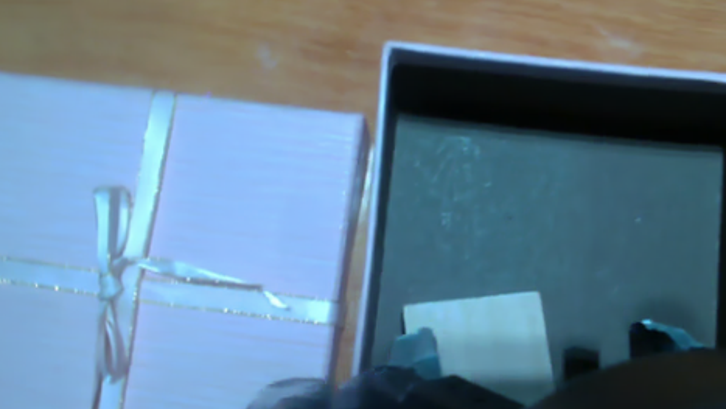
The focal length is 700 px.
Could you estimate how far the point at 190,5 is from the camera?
1.056 ft

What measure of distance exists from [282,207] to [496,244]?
0.09 meters

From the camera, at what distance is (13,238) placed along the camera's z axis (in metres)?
0.28

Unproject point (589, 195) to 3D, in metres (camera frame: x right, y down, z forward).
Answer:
(0.097, -0.004, 0.295)

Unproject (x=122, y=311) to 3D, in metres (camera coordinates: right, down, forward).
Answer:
(-0.090, 0.040, 0.272)

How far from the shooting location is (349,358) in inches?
11.42

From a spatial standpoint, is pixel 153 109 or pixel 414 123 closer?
pixel 153 109

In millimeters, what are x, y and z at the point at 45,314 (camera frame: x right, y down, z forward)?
(-118, 41, 274)

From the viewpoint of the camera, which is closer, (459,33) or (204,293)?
(204,293)

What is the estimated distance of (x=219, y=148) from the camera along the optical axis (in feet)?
0.91

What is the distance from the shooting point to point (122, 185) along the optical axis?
27.9 centimetres

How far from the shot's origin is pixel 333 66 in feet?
1.03

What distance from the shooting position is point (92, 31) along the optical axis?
0.32 m

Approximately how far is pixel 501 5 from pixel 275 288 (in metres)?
0.16

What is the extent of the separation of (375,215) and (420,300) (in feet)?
0.24

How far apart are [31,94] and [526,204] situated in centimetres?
20.5

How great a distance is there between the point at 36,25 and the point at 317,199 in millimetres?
160

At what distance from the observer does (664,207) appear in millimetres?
292

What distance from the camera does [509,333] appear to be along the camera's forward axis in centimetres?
24.1

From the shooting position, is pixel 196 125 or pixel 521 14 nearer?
pixel 196 125
